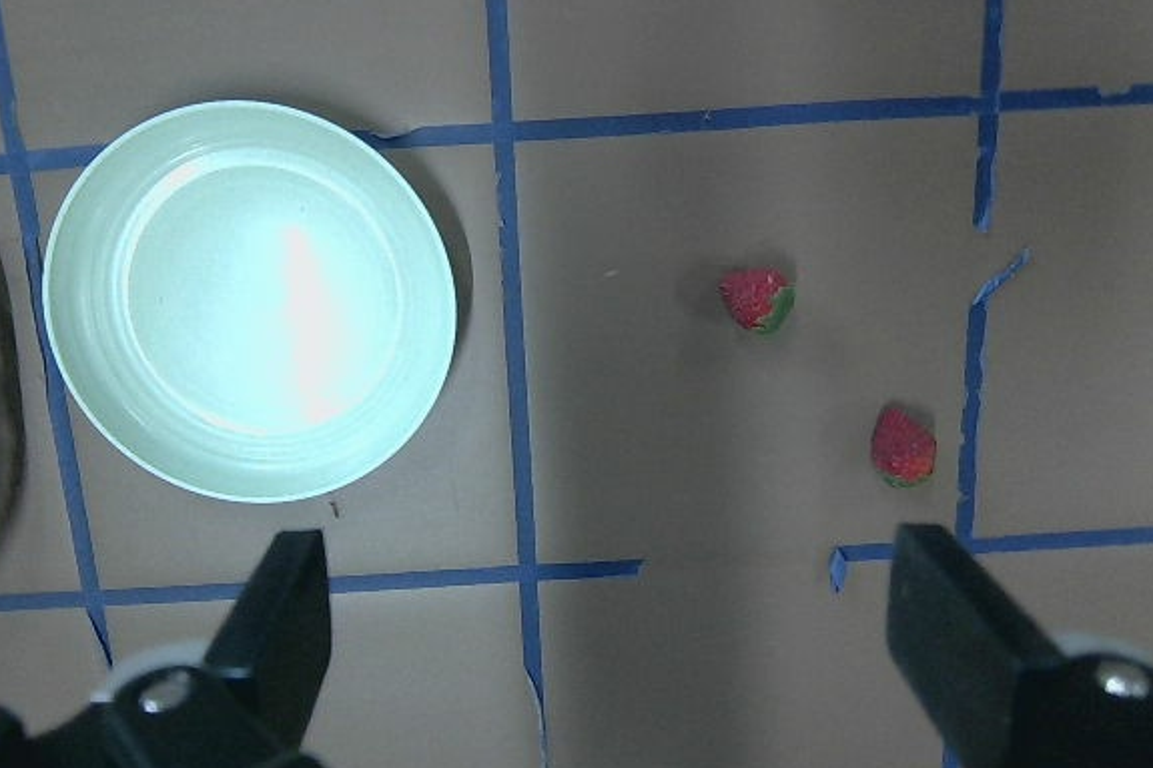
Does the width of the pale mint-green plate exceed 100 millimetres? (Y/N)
Y
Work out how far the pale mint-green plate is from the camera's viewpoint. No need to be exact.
470 millimetres
